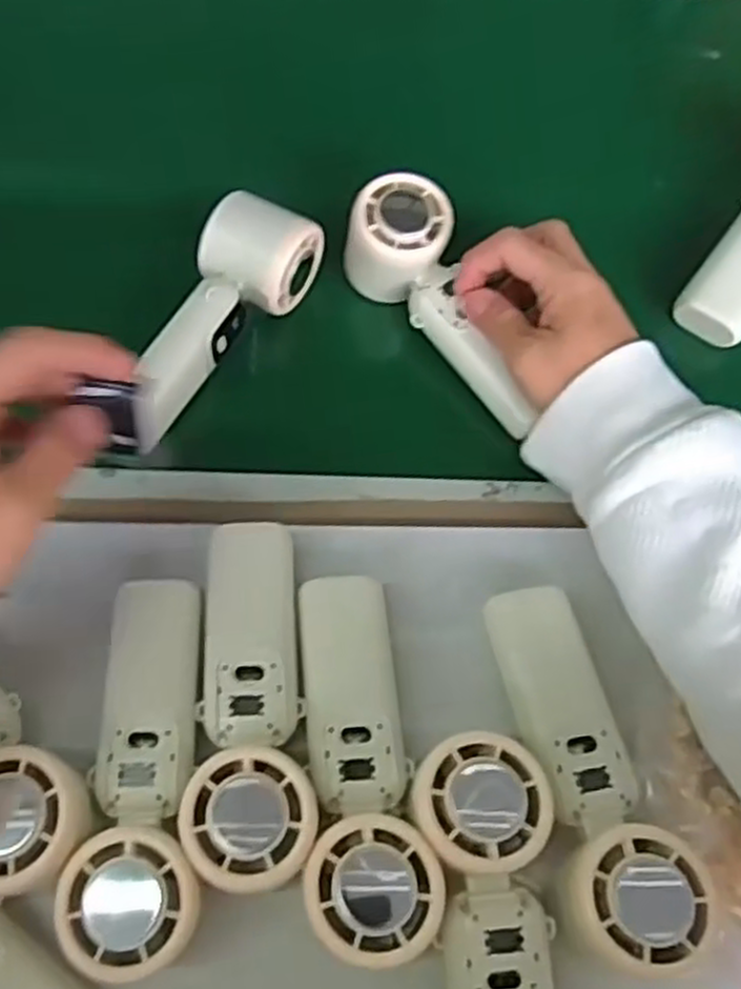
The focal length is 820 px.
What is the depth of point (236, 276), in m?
0.440
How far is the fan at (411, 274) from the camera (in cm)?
48.0
